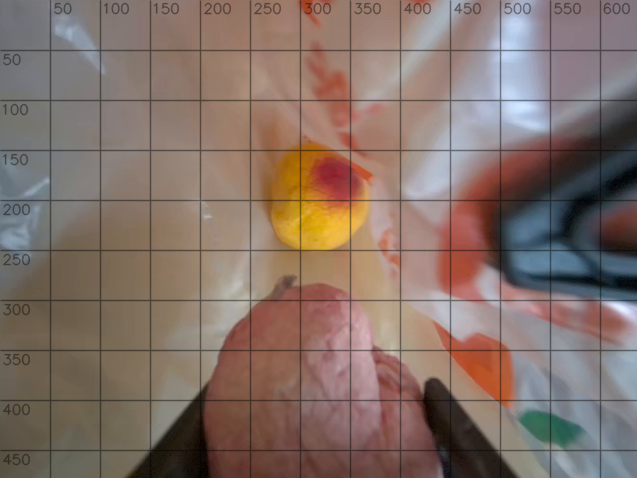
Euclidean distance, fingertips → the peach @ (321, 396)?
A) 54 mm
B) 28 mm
B
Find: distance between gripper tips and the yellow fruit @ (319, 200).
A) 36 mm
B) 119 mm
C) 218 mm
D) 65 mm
B
